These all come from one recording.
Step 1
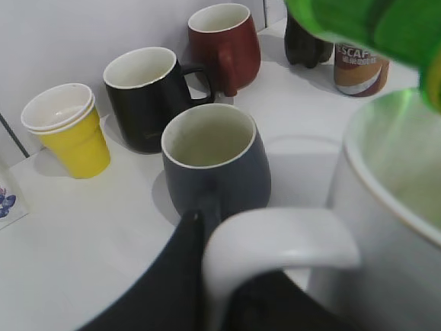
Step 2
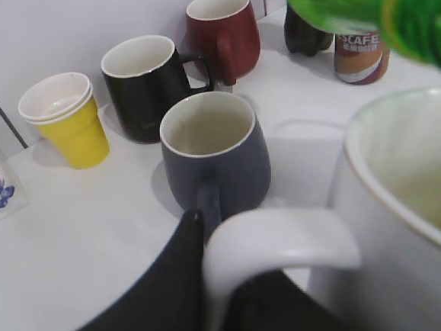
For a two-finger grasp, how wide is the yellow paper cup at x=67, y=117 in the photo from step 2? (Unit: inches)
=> 2.3 inches
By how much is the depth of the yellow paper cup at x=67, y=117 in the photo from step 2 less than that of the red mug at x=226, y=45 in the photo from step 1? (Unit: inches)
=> 3.2 inches
